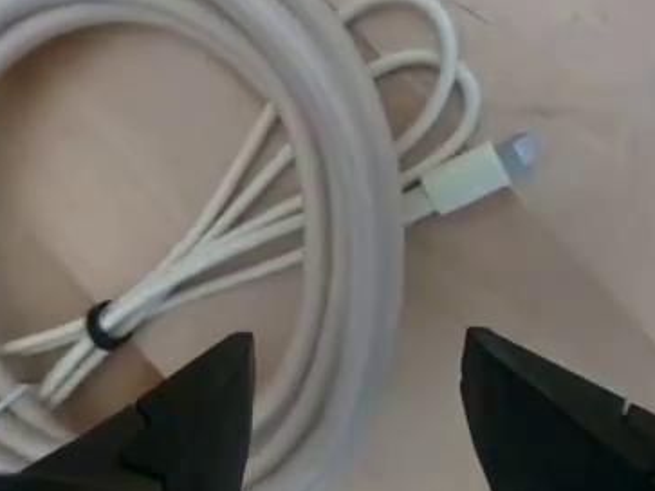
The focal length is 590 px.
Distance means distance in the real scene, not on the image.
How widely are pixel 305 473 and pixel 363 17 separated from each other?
103 mm

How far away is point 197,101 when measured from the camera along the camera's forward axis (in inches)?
5.33

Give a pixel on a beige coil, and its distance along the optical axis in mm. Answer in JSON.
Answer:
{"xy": [134, 195], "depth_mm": 145}

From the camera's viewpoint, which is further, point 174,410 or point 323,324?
point 323,324

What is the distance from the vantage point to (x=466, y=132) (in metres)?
0.124

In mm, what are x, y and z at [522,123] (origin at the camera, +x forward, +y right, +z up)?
(122, 40, 25)

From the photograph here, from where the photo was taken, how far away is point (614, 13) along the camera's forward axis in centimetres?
11.3

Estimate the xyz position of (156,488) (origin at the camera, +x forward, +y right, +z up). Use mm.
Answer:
(55, -16, -23)

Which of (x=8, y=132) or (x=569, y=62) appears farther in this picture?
(x=8, y=132)

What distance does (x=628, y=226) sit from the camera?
122mm

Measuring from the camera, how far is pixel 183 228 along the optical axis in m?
0.145

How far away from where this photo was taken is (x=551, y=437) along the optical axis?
0.075 metres

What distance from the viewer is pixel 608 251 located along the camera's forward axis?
124 millimetres

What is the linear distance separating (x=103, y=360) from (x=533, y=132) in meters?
0.120

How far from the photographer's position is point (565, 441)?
0.072 metres

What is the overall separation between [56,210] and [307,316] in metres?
0.075

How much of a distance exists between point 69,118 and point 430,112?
89 mm

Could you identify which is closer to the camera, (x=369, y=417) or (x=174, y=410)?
(x=174, y=410)
